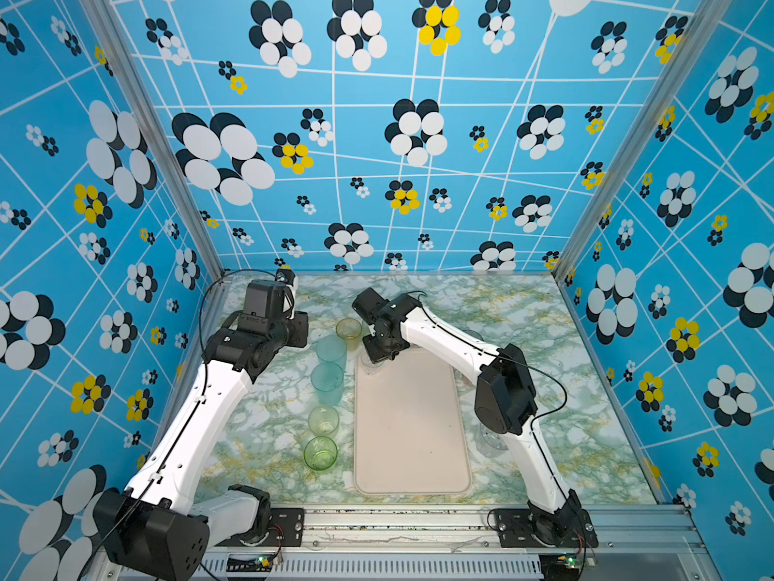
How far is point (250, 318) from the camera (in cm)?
56.1
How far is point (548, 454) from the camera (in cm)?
62.4
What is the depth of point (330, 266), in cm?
124.9
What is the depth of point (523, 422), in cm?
59.4
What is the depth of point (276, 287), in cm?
57.4
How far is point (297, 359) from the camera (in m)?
1.018
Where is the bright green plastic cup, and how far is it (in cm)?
(320, 453), 85.3 cm
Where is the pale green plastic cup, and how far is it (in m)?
(322, 420), 0.897 m
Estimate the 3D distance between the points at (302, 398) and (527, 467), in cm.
55.6
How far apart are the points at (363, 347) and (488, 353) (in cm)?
51.1
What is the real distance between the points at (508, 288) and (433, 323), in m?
0.656
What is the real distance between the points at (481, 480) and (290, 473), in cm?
44.1
